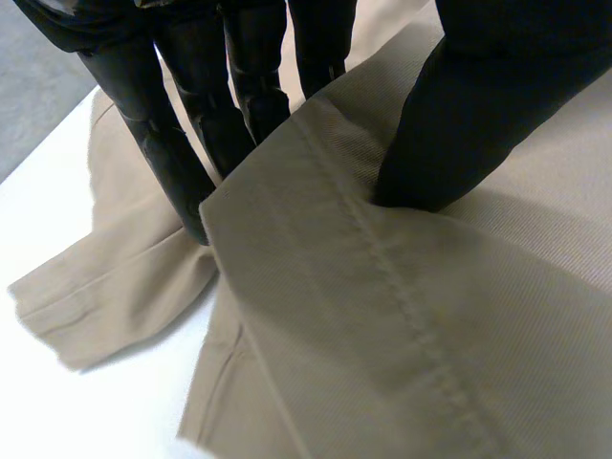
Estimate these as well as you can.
Can you tell how far the spot at pixel [29, 41] is from the camera (m)? Leave out the unit.
0.529
Determine whether the spot at pixel [43, 109] or the spot at pixel [4, 236] is closer to the camera.
spot at pixel [4, 236]
How far apart are the spot at pixel [29, 41] and the spot at pixel [23, 137] in real space, point to point (m)? Leave out the unit.
0.134
Find the distance between the spot at pixel [26, 152] and the camera. Measure in m. Leave out the unit.
0.558
Where along the depth axis is the spot at pixel [85, 142], counting from the camera (m)? Leave out the unit.
0.443
Looking at this photo, what's the depth of the spot at pixel [23, 137] (m)? Leave out the unit.
0.551
Roughly how far is the spot at pixel [4, 236] from the spot at pixel [26, 152] in the actual scene (m)? Leave out the unit.
0.236
